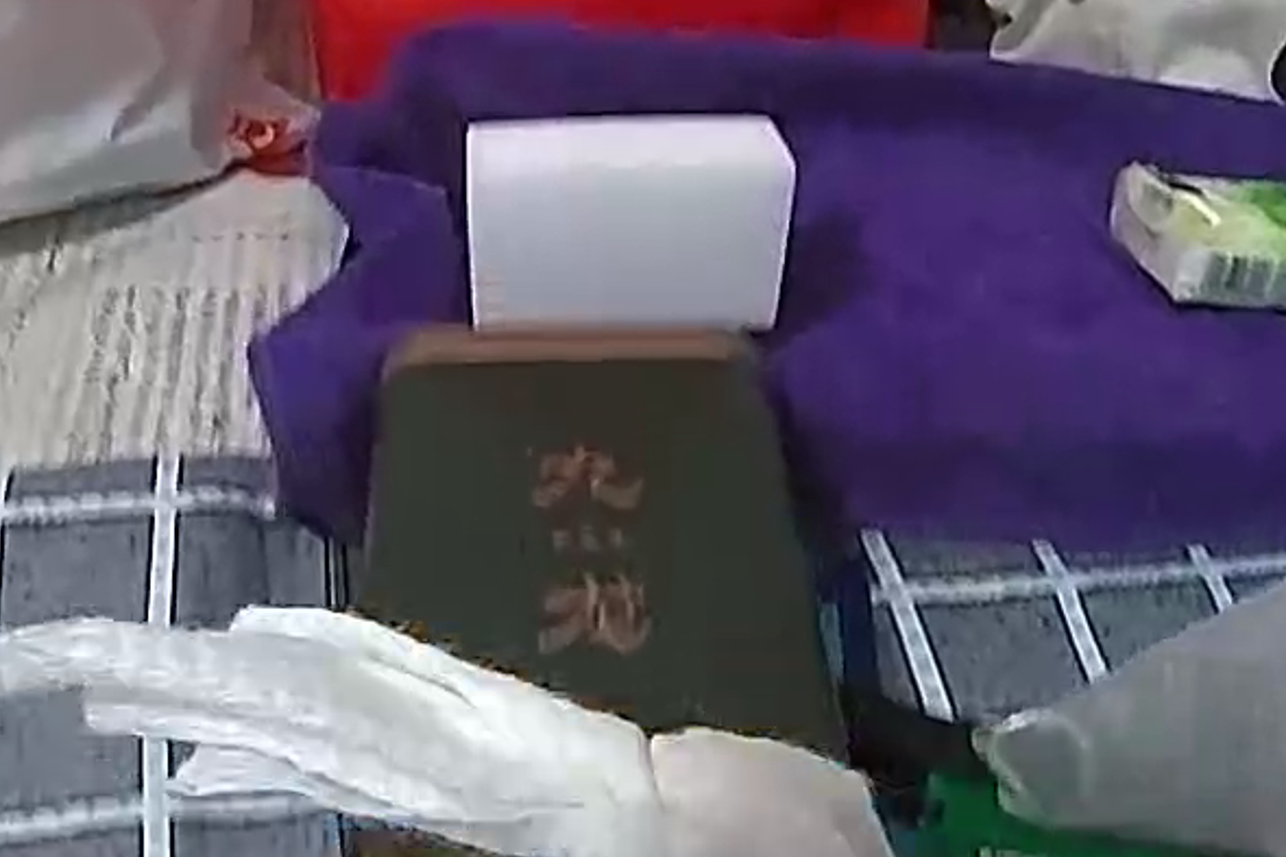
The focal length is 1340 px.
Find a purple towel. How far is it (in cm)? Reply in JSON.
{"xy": [964, 273], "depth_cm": 40.4}
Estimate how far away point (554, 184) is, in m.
0.315
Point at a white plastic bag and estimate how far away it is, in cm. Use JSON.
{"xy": [528, 773], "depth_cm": 12.8}
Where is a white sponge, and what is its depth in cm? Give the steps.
Location: (626, 227)
Opposite edges: (467, 224), (790, 224)
Span in the image = 790 − 467 = 323 px
Physical span ≈ 8.0 cm
Depth = focal length × physical span ÷ span in the image = 1340 × 8.0 ÷ 323 = 33.2 cm
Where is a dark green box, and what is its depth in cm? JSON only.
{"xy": [600, 554], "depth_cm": 22.9}
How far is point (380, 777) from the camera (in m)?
0.130
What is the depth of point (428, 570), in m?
0.224
